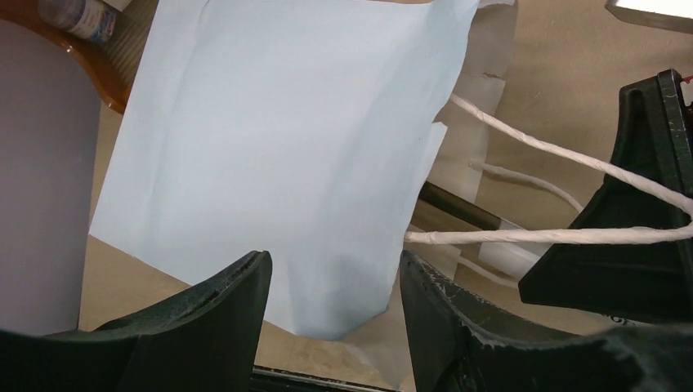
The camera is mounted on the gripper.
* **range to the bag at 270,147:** 22.2 cm
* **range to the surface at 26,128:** 41.6 cm
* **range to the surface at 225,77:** 24.3 cm
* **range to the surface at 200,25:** 25.6 cm
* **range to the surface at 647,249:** 14.7 cm
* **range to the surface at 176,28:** 26.3 cm
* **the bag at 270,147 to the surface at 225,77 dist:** 6.6 cm
